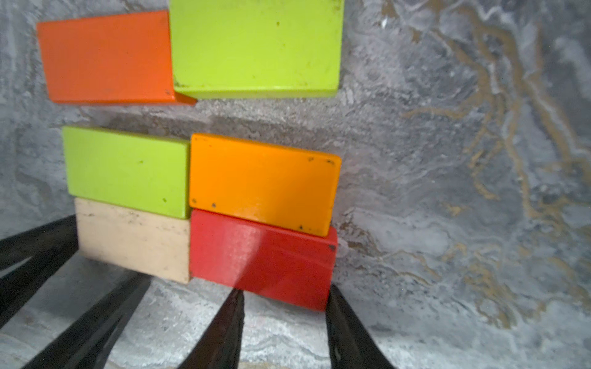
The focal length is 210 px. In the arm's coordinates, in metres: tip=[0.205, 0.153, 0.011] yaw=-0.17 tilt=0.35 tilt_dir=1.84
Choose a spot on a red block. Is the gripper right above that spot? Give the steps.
Red block: at (262, 255)
Where the gripper would land: (289, 290)
Error right in the image: about -0.008 m
Error up in the image: about 0.024 m
Image right, in the arm's axes = (cos(yaw), sin(yaw)) = (cos(-0.17), sin(-0.17)) = (0.986, -0.169)
Image up, in the arm's axes = (-sin(yaw), cos(yaw)) = (0.169, 0.986)
Move = error right * image right + error up * image up = -0.008 * (0.986, -0.169) + 0.024 * (0.169, 0.986) = (-0.004, 0.025) m
Goal = tip + move = (0.205, 0.153) + (-0.004, 0.025) = (0.201, 0.178) m
Distance to move = sqrt((-0.004)^2 + 0.025^2) = 0.025 m
Lined up (within 0.02 m)? 0.025 >= 0.02, so no
